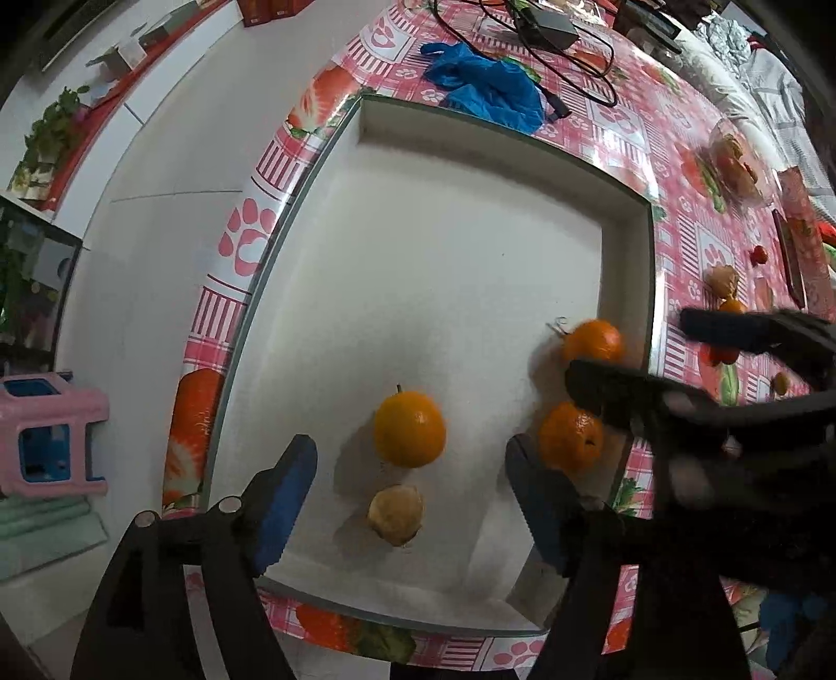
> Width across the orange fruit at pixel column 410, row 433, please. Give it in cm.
3.2
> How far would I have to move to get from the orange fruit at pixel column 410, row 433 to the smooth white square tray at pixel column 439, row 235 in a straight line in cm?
11.4
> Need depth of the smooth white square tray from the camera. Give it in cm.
17.8
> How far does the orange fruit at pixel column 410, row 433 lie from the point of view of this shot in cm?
13.5
